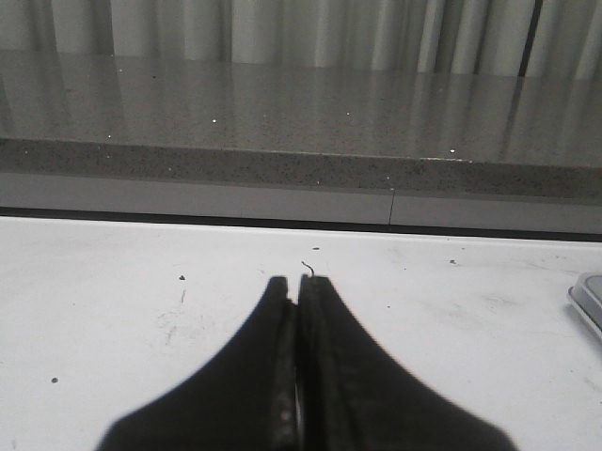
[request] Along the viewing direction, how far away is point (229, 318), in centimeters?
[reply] 39 centimeters.
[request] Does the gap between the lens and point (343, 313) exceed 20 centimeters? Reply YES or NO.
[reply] NO.
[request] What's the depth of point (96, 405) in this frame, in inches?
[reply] 12 inches.
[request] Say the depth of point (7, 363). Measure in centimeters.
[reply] 33 centimeters.
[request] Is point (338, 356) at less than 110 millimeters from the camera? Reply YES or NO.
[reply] YES.
